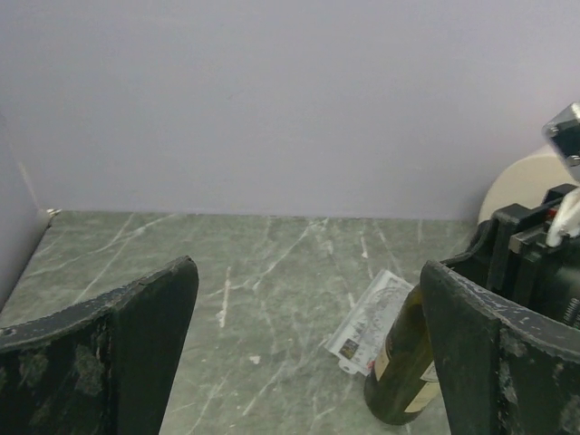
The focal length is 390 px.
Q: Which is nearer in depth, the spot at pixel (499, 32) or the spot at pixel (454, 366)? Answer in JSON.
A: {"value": "spot at pixel (454, 366)"}
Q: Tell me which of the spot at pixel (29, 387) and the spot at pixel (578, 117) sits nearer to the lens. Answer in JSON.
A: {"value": "spot at pixel (29, 387)"}
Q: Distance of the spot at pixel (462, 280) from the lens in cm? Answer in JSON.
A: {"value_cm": 11.4}
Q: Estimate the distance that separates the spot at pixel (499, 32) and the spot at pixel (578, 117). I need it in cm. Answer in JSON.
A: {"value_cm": 41.0}
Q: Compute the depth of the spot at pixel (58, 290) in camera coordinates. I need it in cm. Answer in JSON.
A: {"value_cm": 56.2}
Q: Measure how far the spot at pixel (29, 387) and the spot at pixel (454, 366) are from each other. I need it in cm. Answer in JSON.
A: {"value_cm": 10.1}
